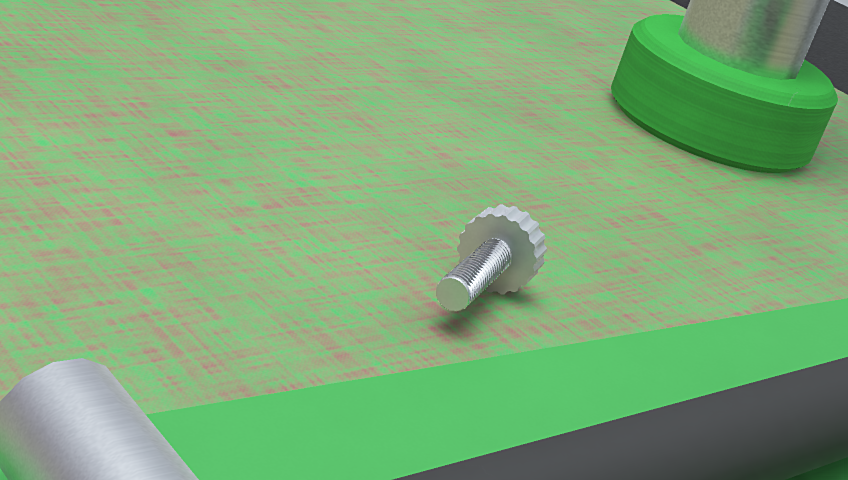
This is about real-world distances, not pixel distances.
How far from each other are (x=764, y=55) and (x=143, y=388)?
0.328m

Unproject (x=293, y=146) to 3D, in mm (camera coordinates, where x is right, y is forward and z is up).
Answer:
(-42, 436, 30)

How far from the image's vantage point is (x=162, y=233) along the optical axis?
1.183ft

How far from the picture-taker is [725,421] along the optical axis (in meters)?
0.303

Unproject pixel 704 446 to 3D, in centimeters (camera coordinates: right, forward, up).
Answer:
(6.2, 29.5, -4.5)

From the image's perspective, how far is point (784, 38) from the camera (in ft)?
1.752

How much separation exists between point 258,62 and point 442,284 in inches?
6.95

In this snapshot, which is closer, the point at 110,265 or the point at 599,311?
the point at 110,265

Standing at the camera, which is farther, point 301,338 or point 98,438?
point 301,338

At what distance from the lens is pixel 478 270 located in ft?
1.174

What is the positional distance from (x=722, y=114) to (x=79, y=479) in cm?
35.9

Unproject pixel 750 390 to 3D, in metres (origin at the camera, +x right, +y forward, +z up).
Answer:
(0.078, 0.320, -0.036)

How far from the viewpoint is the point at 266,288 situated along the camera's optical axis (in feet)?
1.149

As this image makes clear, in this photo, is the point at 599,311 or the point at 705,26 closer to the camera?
the point at 599,311

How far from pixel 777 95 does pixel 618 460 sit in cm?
28.7

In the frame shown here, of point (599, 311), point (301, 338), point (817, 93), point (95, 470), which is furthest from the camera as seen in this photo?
point (817, 93)

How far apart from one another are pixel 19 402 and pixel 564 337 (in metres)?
0.171

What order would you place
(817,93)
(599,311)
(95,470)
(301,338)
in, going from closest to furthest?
(95,470) < (301,338) < (599,311) < (817,93)

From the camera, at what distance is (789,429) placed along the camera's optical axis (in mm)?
315

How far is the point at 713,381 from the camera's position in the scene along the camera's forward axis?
0.373 metres

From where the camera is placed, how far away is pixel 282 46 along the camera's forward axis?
0.517m

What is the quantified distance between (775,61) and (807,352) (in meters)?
0.170

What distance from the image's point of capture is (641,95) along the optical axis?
21.51 inches
